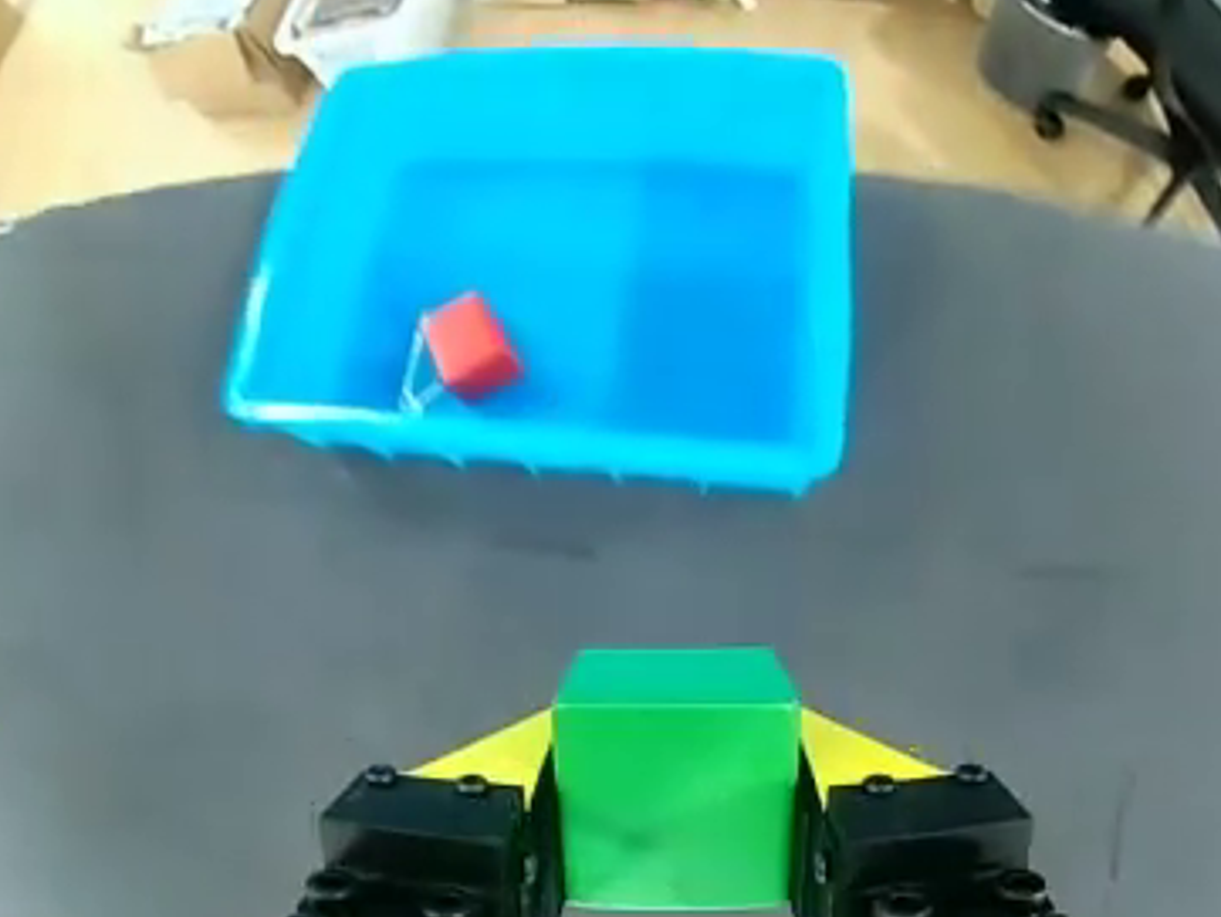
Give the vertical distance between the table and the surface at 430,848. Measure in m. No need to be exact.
about 0.20 meters

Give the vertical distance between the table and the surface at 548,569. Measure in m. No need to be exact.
about 0.00 meters

